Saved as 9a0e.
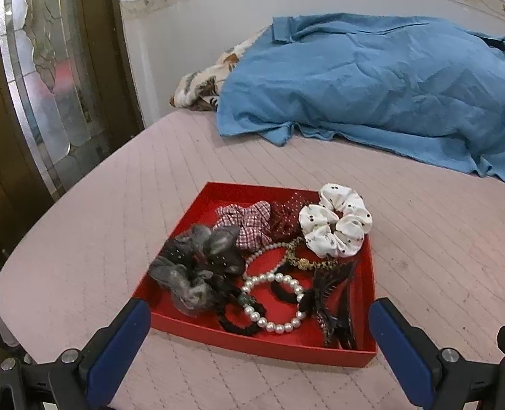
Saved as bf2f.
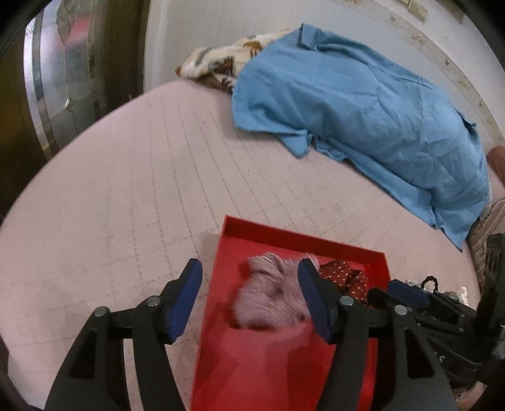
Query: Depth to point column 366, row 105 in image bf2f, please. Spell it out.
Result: thirty-six centimetres
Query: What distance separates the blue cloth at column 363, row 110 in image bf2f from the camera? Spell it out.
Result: thirty-six centimetres
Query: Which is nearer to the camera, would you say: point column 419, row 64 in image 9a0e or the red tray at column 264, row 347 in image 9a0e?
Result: the red tray at column 264, row 347 in image 9a0e
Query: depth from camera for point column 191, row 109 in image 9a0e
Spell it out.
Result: eighty-two centimetres
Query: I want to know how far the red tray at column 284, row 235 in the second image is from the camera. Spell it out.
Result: twenty-two centimetres
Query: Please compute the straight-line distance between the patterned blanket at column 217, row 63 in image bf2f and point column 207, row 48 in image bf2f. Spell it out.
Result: sixteen centimetres
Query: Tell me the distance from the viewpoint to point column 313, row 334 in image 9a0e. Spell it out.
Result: twenty-two centimetres
